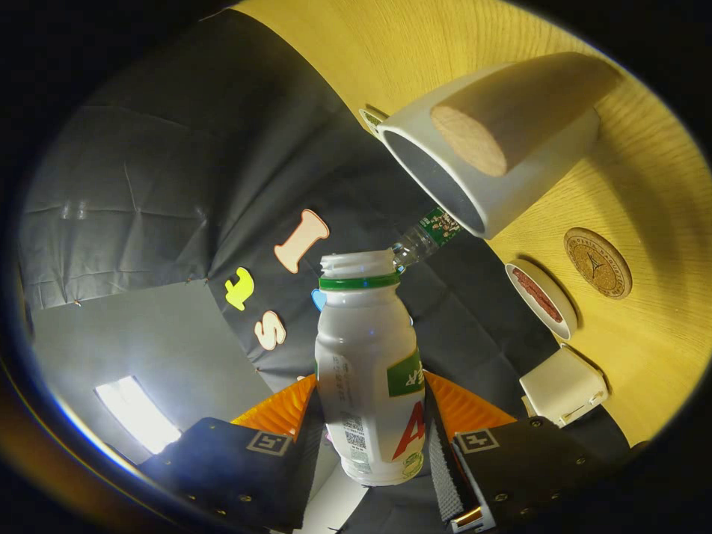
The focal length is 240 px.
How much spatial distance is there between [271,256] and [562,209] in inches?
41.97

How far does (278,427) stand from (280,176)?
107.6 cm

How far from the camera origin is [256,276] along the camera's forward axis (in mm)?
1106

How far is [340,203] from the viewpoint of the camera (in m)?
0.895

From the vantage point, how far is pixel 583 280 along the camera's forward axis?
177mm

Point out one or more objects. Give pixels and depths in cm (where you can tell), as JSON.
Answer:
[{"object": "round cork coaster", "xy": [597, 263]}, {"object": "wooden table", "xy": [662, 350]}, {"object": "clear plastic bottle", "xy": [426, 238]}, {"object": "white juice bottle", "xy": [370, 372], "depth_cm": 9.3}, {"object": "white cup", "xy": [489, 155]}, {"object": "small white dish", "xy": [543, 298]}]

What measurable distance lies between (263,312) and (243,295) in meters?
0.174

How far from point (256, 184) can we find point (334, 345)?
1.100 metres

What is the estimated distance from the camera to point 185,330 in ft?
4.719

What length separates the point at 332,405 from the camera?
0.100 meters

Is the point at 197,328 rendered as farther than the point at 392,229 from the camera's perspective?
Yes

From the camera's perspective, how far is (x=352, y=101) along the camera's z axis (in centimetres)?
42.0

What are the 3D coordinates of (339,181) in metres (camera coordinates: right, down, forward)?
(-0.070, -0.379, 0.895)

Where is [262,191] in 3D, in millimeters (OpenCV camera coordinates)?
(-427, -395, 1013)

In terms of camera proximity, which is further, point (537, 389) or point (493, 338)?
point (493, 338)

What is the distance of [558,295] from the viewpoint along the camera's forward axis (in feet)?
0.772

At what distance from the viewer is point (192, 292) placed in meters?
1.450

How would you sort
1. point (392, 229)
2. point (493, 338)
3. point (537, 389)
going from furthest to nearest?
point (392, 229)
point (493, 338)
point (537, 389)
